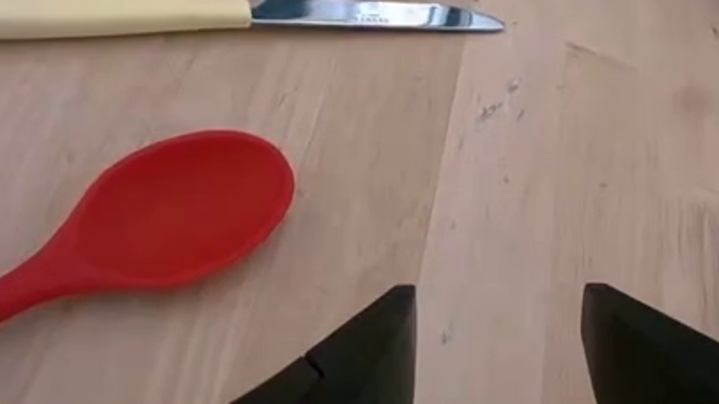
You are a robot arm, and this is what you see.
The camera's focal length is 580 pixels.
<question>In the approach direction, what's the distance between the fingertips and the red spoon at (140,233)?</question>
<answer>0.047 meters</answer>
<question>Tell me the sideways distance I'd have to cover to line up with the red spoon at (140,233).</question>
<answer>0.094 meters to the left</answer>
